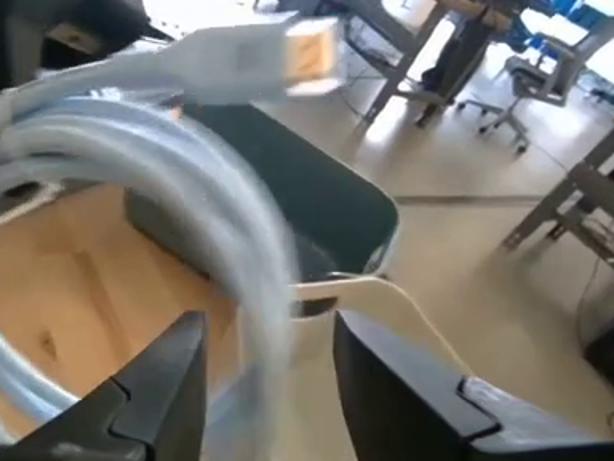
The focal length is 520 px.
the spot at pixel x=427, y=95 depth value = 381.6 cm
the spot at pixel x=95, y=274 depth value = 33.3 cm
the spot at pixel x=127, y=421 depth value = 6.0 cm
